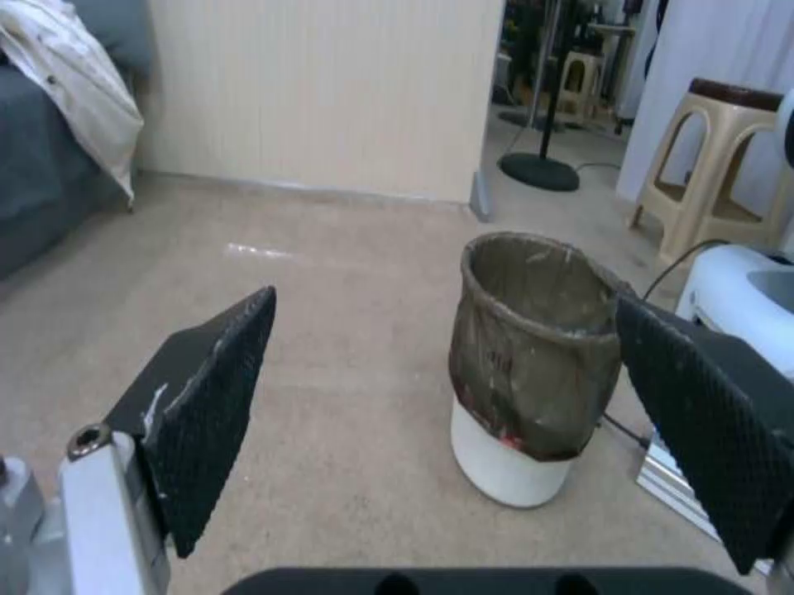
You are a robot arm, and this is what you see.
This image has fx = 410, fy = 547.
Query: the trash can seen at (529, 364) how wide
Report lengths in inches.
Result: 8.9 inches.
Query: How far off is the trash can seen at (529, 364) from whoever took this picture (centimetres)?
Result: 51.6 centimetres.
